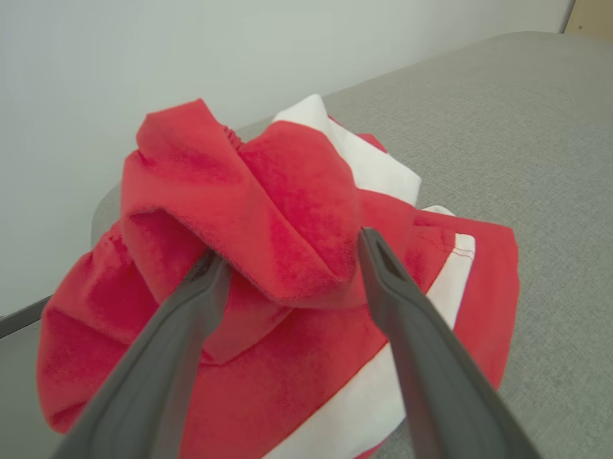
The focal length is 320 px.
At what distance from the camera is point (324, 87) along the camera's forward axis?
0.785 meters

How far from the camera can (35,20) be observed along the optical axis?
1.449 ft

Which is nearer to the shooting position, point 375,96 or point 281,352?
point 281,352

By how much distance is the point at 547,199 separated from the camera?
0.940ft

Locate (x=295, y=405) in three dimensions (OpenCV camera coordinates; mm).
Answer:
(-4, 76, 129)

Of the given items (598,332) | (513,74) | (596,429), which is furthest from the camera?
(513,74)

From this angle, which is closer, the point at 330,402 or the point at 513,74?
the point at 330,402

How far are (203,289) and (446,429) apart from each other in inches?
2.51

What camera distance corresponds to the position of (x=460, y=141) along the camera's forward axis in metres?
0.355

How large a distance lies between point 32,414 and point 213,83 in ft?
2.520

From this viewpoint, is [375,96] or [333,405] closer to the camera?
[333,405]

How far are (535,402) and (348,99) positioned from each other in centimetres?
40.5

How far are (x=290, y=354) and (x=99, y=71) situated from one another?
2.014 feet

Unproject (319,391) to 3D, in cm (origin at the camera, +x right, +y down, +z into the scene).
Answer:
(0.6, 7.0, 13.2)

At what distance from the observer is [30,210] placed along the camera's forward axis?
0.568 meters

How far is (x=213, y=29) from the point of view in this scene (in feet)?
1.931

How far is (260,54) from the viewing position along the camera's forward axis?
66.3cm

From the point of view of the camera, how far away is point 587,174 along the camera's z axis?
30.3 cm

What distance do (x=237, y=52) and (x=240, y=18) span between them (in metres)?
0.056

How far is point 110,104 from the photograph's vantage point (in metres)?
0.557

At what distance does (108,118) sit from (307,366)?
2.059ft

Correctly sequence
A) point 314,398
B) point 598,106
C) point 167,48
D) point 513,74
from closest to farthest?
point 314,398 → point 598,106 → point 513,74 → point 167,48

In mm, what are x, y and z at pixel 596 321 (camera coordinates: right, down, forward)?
(187, 60, 207)
